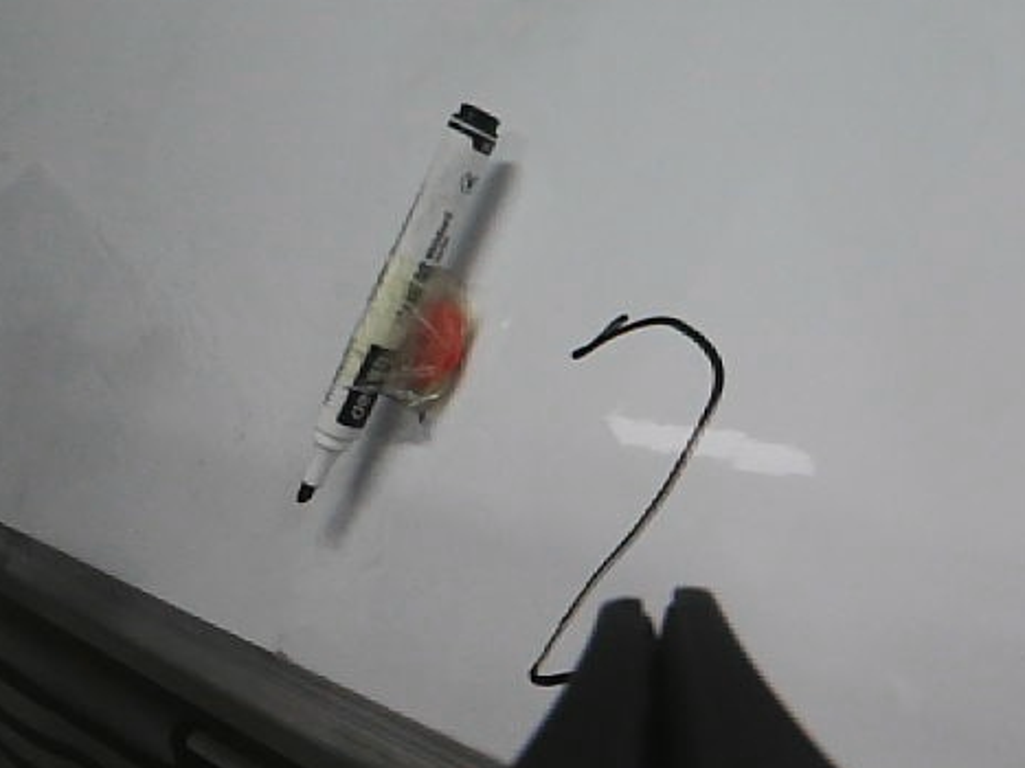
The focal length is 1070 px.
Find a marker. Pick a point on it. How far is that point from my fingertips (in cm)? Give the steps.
Where the fingertips would meet: at (666, 674), depth ≈ 11.7 cm
Marker: at (435, 220), depth ≈ 33.7 cm
Ahead = object depth - fingertip depth = 33.7 - 11.7 = 22.0 cm
Right of the fingertips ≈ -7.1 cm
Down from the fingertips ≈ -8.3 cm
Distance = √(ahead² + right² + down²) = √(22.0² + (-7.1)² + (-8.3)²) = 24.6 cm
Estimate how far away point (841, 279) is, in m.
0.281
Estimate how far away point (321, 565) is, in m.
0.374
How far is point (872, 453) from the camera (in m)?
0.266
